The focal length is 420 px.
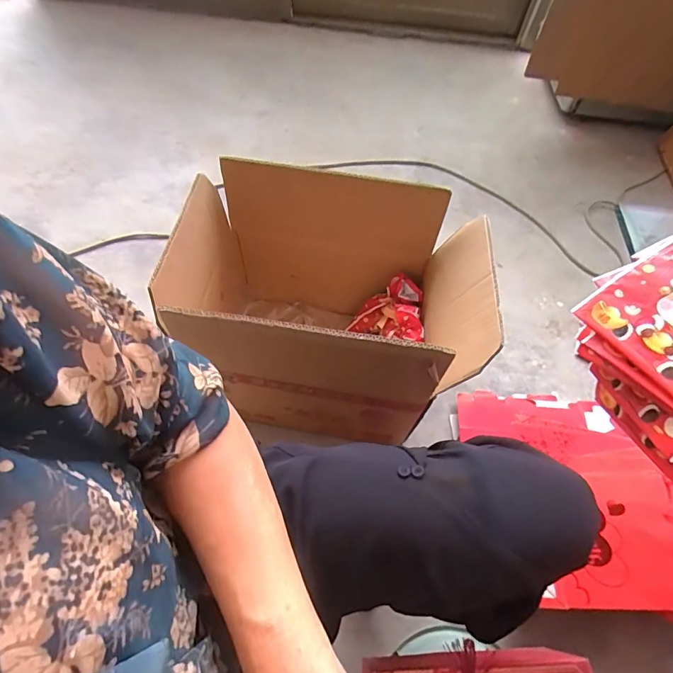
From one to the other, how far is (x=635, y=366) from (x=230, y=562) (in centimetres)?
39.5

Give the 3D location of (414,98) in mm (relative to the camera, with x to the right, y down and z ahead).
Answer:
(246, -748, 1324)

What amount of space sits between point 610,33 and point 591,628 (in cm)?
142.9

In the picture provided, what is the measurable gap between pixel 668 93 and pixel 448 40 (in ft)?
2.321

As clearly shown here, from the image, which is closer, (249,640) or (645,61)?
(249,640)

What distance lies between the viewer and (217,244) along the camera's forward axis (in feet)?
2.515

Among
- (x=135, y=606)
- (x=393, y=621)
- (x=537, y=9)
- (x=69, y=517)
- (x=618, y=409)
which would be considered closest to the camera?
(x=69, y=517)

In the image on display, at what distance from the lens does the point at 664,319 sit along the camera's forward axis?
0.404m

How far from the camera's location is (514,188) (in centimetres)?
116.6

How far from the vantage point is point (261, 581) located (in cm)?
26.3

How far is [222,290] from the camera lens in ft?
2.670

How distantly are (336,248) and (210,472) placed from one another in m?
0.586

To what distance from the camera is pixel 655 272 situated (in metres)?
0.422

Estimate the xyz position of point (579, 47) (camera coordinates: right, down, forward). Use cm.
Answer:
(68.1, -81.1, 118.5)

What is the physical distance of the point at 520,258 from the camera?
1.055 m

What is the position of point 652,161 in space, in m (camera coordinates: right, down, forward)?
(0.932, -0.517, 1.244)

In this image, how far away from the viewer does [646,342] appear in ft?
1.314

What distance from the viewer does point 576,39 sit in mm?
1171

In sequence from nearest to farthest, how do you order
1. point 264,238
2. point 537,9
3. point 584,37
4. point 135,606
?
point 135,606 < point 264,238 < point 584,37 < point 537,9

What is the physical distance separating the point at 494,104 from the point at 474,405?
1.001m

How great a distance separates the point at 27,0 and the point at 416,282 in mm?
1816

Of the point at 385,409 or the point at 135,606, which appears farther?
the point at 385,409

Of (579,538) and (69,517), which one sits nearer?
(69,517)
